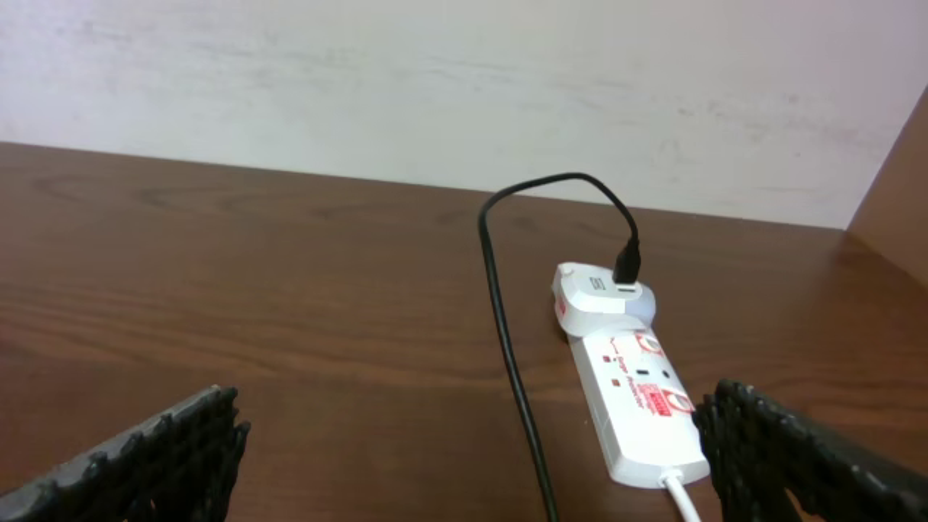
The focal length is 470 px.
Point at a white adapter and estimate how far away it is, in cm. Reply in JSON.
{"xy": [640, 400], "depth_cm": 30.2}
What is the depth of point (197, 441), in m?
0.082
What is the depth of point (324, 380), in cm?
31.7
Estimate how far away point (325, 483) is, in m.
0.254
